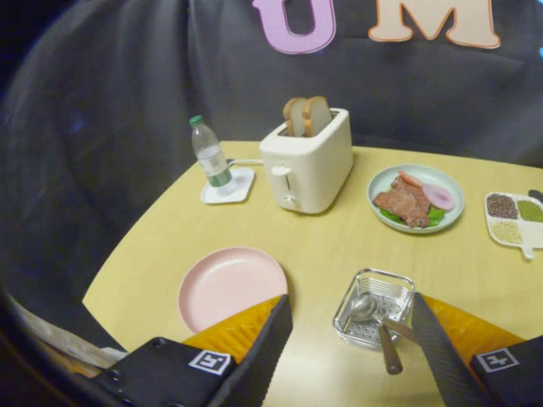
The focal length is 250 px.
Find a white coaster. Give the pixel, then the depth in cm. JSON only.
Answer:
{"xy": [229, 186], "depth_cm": 64.7}

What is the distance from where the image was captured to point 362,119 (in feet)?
2.25

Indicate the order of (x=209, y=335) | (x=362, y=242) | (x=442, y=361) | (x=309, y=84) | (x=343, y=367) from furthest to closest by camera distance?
(x=309, y=84), (x=362, y=242), (x=343, y=367), (x=209, y=335), (x=442, y=361)

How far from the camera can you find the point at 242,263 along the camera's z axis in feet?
1.51

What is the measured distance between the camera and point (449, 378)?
2.16 inches

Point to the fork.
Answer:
(401, 329)

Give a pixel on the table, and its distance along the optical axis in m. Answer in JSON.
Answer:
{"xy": [322, 253], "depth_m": 0.437}

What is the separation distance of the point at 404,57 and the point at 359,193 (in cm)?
43.9

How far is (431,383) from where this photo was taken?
0.20 meters

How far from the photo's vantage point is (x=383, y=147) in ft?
2.33

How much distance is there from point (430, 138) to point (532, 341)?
0.73m

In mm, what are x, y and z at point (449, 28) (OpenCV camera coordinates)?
(376, -513, 353)

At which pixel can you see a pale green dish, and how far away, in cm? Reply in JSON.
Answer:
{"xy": [415, 199], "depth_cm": 40.8}

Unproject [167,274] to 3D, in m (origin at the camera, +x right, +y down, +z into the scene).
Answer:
(-0.242, 0.171, 0.506)

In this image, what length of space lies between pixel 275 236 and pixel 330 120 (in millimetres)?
310

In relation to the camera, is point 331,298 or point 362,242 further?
point 362,242

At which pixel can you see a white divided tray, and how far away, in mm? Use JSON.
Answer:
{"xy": [518, 221], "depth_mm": 304}

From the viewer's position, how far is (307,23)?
21.49 inches

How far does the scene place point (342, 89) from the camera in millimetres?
649

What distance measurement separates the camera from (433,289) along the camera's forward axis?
0.31 meters

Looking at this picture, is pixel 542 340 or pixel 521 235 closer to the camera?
pixel 542 340

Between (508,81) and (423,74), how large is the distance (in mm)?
239
